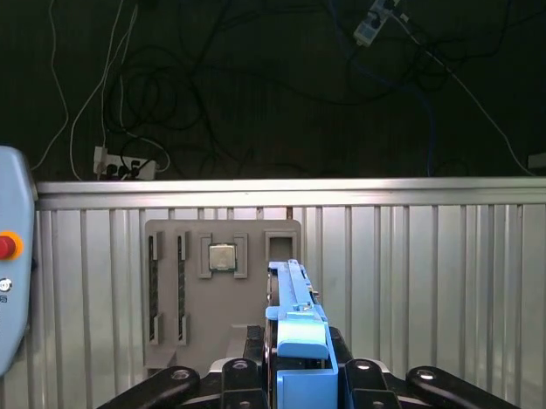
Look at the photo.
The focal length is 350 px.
Q1. So how far is the ribbed table at column 432, row 282 from the disk at column 297, row 330? Round it. Say it as you would aloud.
A1. Forty-one centimetres

Q2. So how far is the spot at pixel column 405, row 349 from the grey tray at column 170, row 256? Round it. Say it as you would aloud.
A2. Thirty-five centimetres

Q3. So how far is the spot at pixel column 520, row 73 from the spot at pixel column 412, row 132? Round it. Say it as you would aloud.
A3. Forty-seven centimetres

Q4. So how far is the spot at pixel column 401, row 351 from the spot at pixel column 376, row 213? Round it. Say it as you would aloud.
A4. Twenty centimetres

Q5. So how far is the spot at pixel column 471, row 286 from the spot at pixel column 355, row 385? Round it. Say it as you would aloud.
A5. Forty-six centimetres

Q6. Looking at this photo, what's the depth of the disk at column 297, row 330? Round it. Say it as you would aloud.
A6. Thirteen centimetres

